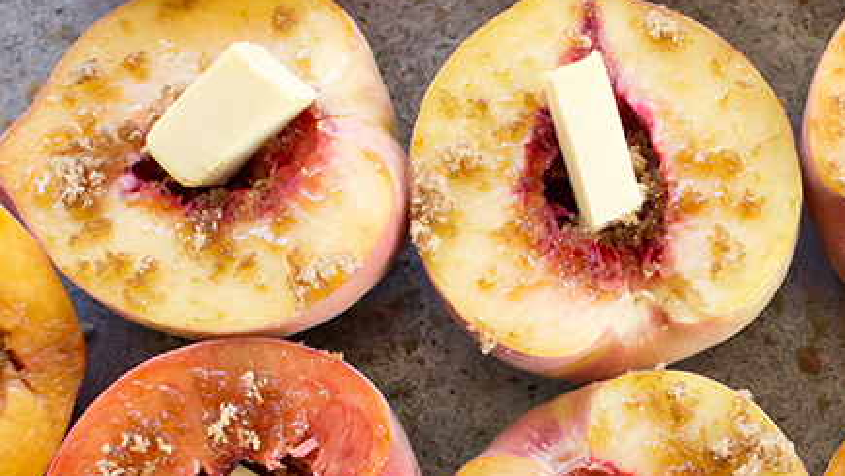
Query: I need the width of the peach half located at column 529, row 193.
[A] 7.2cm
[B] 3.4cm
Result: A
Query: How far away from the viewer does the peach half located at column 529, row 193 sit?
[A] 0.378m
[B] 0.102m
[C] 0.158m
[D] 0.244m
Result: A
